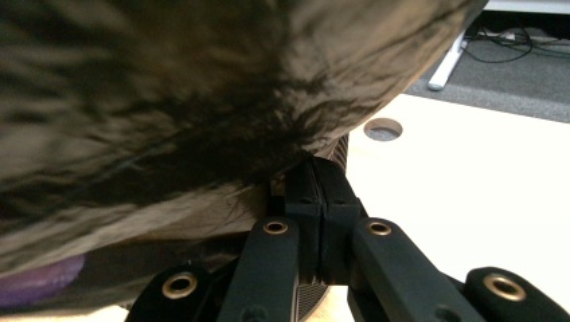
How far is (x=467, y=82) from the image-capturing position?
54.73 inches

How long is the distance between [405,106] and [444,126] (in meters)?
0.06

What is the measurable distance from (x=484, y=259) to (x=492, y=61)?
5.305 ft

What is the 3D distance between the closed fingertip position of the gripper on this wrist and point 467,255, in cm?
22.6

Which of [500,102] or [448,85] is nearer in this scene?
[500,102]

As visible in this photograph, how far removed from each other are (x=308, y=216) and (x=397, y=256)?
0.03m

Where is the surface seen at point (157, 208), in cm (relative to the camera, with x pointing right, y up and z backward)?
(-2.9, -1.1, -6.7)

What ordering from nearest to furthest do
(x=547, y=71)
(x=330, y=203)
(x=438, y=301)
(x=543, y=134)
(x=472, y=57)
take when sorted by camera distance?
(x=438, y=301) < (x=330, y=203) < (x=543, y=134) < (x=547, y=71) < (x=472, y=57)

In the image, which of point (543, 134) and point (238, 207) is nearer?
point (238, 207)

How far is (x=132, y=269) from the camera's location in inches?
3.21

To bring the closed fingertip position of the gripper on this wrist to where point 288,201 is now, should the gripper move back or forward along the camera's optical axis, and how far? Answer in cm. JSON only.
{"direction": "back", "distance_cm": 3.2}

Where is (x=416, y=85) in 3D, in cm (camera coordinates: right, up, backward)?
(64.8, 37.4, -143.5)

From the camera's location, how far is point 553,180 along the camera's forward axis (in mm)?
295

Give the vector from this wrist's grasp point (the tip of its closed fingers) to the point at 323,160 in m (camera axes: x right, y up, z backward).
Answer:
(0.006, 0.007, -0.002)

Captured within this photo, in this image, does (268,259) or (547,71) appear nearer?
(268,259)

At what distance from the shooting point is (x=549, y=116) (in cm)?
115.9

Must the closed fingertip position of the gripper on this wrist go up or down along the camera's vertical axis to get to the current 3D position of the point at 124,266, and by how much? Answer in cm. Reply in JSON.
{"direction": "down", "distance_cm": 2.3}

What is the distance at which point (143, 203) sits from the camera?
0.209 ft

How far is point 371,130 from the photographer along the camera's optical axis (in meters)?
0.39

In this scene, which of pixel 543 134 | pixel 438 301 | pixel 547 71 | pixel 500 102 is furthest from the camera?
pixel 547 71

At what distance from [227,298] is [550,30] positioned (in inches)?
84.14

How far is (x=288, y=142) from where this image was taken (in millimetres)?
78

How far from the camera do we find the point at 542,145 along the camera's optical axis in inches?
12.86

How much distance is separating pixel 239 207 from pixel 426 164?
0.993 ft

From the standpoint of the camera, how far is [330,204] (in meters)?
0.08

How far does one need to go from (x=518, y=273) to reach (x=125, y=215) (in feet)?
0.99

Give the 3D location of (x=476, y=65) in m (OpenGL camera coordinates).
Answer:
(0.974, 0.487, -1.471)
